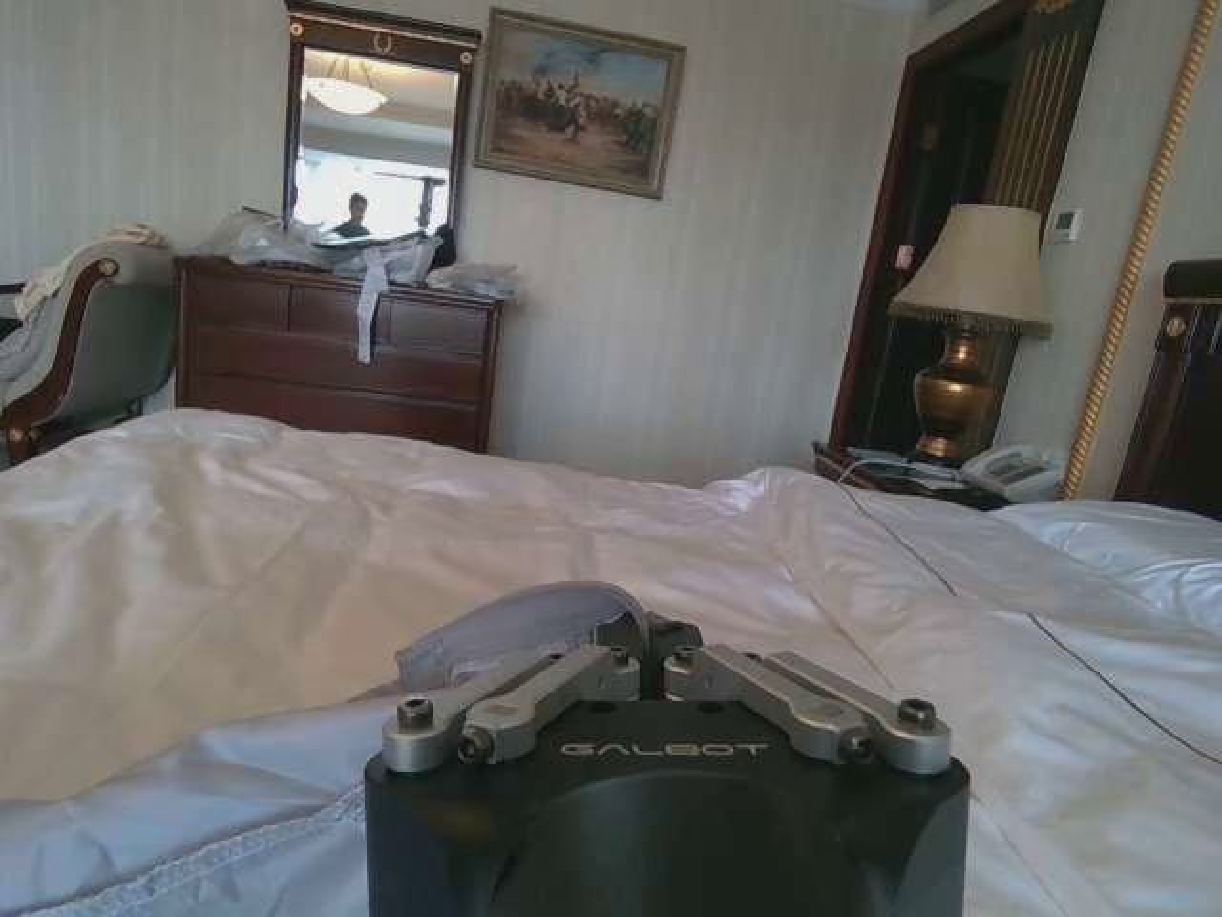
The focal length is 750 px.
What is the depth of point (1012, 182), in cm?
236.6
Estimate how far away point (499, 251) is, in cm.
323.2
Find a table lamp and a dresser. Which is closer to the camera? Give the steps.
Table lamp: at (974, 287), depth ≈ 198.5 cm
Dresser: at (264, 333), depth ≈ 274.1 cm
Comparison: 198.5 < 274.1
Answer: table lamp
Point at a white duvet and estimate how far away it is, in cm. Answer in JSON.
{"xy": [210, 568], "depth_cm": 76.0}
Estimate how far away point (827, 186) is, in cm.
331.0
